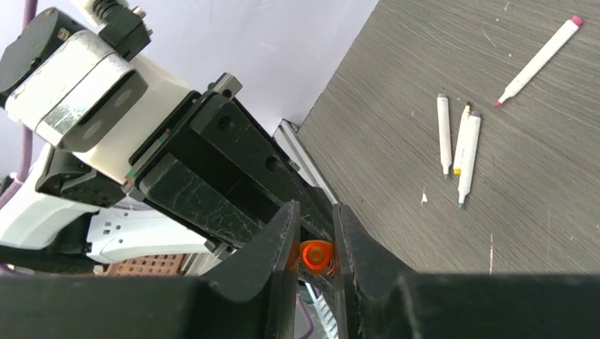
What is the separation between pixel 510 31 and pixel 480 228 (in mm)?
225

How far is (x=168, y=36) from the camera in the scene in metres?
0.63

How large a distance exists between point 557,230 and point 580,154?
73 millimetres

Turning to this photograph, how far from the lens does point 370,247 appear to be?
9.7 centimetres

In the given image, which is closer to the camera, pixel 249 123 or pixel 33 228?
pixel 249 123

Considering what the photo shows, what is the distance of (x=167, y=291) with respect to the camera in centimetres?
3.4

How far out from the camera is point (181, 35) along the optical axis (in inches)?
24.96

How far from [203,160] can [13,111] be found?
78mm

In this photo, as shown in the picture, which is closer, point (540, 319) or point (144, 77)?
point (540, 319)

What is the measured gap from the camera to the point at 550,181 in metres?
0.35

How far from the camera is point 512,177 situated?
1.251 feet

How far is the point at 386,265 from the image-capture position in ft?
0.28

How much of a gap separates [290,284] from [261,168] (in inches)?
4.27

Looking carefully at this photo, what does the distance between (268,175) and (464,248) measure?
0.953ft

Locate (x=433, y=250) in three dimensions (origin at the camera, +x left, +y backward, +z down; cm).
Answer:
(-15.2, -43.5, 9.2)

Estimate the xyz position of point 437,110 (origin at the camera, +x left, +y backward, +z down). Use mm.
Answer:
(-174, -483, -74)

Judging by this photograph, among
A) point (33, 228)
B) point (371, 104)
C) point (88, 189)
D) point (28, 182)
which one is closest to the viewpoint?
point (88, 189)

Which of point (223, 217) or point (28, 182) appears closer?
point (223, 217)

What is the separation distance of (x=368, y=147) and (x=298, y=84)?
0.25 metres

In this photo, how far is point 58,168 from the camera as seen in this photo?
292 mm

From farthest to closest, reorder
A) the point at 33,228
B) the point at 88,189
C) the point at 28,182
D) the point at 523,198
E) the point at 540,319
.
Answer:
the point at 33,228
the point at 523,198
the point at 28,182
the point at 88,189
the point at 540,319

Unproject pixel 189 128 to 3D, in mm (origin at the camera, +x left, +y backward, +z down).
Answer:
(52, -190, -19)

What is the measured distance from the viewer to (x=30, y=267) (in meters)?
0.45
